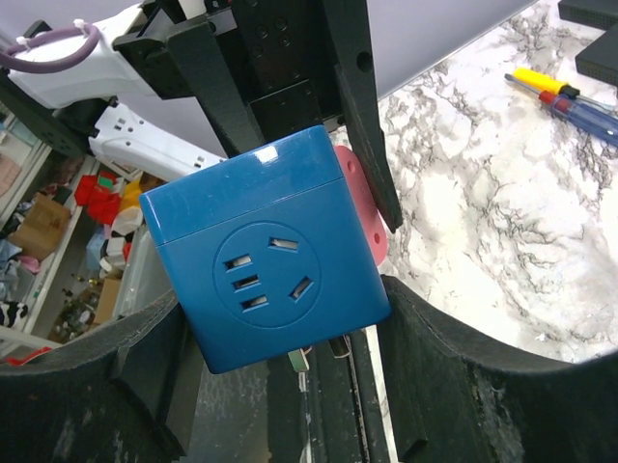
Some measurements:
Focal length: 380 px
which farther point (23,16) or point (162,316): point (23,16)
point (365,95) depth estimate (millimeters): 179
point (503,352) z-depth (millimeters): 71
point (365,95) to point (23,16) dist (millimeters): 653
